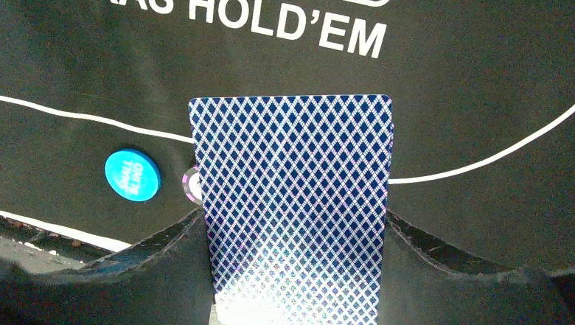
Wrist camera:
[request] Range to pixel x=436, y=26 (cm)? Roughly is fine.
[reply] 20
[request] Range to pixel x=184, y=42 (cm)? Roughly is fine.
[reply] 23
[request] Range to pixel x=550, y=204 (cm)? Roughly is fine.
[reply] 24
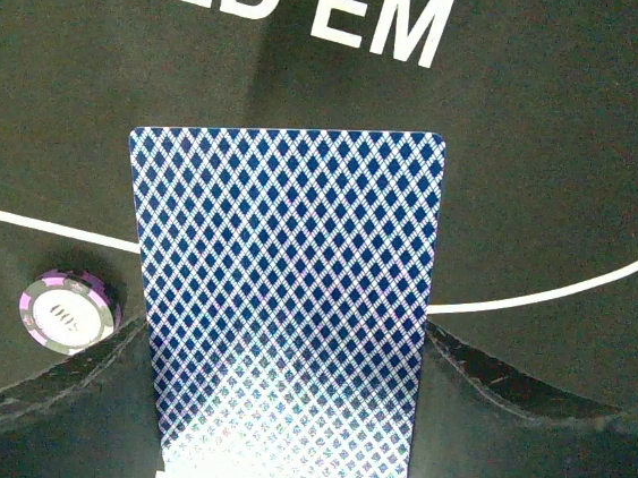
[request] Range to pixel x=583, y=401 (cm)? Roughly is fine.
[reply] 8
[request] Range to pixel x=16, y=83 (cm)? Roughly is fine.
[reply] 16
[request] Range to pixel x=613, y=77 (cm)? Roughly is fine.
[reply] 17
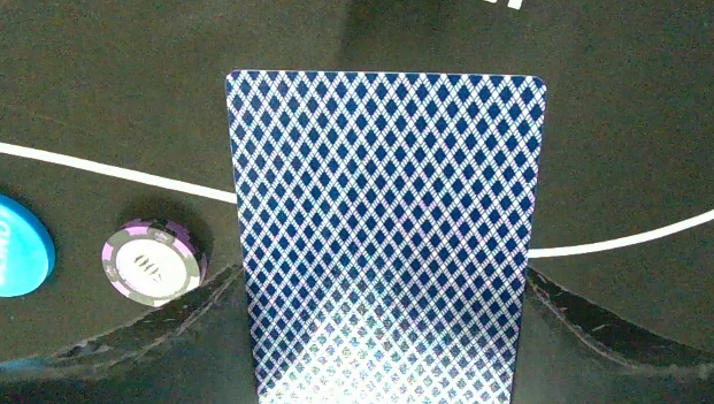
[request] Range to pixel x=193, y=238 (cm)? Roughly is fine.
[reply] 21
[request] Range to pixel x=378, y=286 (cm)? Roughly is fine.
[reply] 11
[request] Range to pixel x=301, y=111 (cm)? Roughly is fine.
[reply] 10
